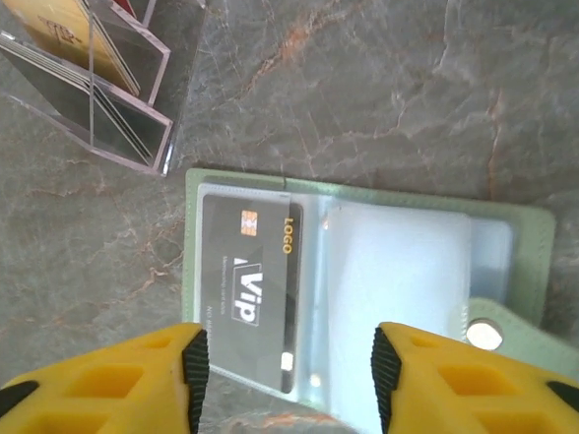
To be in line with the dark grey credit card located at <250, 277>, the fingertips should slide 0.018 m left.
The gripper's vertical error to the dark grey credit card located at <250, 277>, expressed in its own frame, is 0.039 m down.
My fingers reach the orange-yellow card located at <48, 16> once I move 0.111 m left, 0.070 m up and 0.125 m forward.
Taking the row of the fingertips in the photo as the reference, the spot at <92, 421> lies below it.
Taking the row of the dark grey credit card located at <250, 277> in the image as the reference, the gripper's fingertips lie below it.
